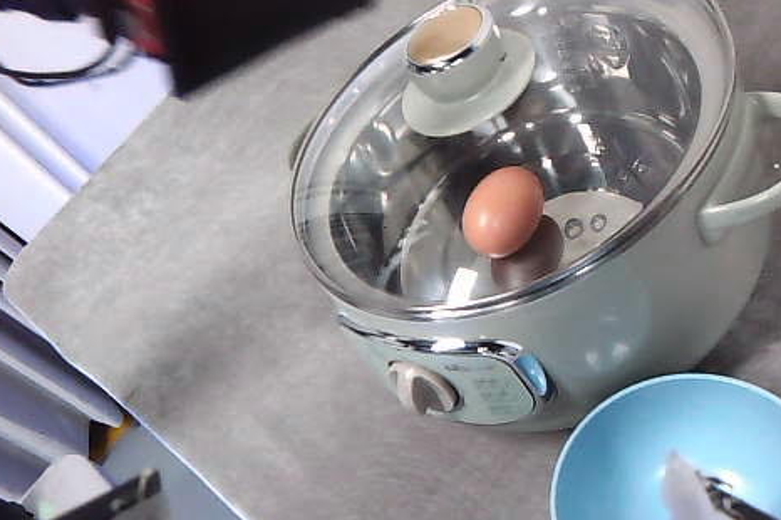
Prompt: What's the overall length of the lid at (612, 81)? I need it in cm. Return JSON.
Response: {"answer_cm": 23.4}

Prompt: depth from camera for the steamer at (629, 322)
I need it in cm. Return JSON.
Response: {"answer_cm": 34.6}

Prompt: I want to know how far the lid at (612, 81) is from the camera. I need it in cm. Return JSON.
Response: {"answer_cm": 42.4}

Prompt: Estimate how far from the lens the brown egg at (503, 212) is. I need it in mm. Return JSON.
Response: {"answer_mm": 429}

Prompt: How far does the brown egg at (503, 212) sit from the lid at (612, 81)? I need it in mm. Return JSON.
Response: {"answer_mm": 94}

